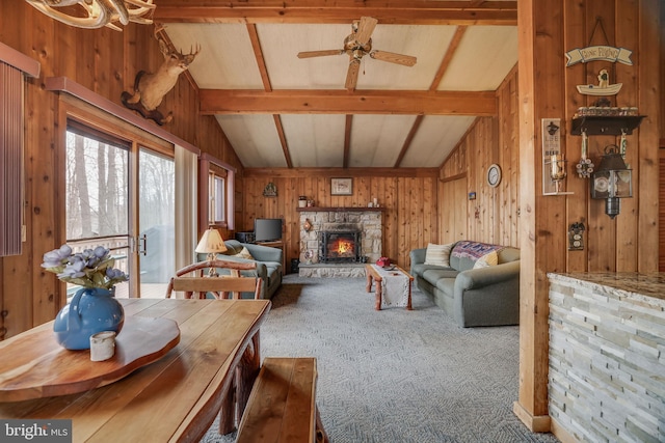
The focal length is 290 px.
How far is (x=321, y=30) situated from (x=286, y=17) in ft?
2.25

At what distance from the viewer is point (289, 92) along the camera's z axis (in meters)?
4.29

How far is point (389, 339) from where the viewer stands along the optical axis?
9.30ft

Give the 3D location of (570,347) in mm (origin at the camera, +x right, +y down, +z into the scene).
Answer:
(1285, 677, 1538)

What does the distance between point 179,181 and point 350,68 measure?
8.22ft

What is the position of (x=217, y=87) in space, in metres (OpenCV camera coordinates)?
(-1.71, -1.99, 4.25)

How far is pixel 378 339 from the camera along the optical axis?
2.83 metres

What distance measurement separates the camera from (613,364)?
1324mm

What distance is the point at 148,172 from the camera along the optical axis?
3.37m

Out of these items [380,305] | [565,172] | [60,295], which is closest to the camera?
[565,172]

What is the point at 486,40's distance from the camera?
351 centimetres

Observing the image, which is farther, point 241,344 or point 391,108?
point 391,108

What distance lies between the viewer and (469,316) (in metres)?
3.11

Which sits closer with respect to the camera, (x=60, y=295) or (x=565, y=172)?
(x=565, y=172)

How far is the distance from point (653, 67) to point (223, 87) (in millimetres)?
4466

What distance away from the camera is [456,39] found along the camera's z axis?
346 cm

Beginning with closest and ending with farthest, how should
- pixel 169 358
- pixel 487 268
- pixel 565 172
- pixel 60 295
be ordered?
1. pixel 169 358
2. pixel 565 172
3. pixel 60 295
4. pixel 487 268

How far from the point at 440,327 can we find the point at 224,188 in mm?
4563

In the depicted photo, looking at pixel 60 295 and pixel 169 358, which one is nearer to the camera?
pixel 169 358

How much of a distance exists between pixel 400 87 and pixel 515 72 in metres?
1.53

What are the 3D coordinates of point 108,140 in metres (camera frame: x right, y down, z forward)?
(-2.10, -0.76, 2.68)

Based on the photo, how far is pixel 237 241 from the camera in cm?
536

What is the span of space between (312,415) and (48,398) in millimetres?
836
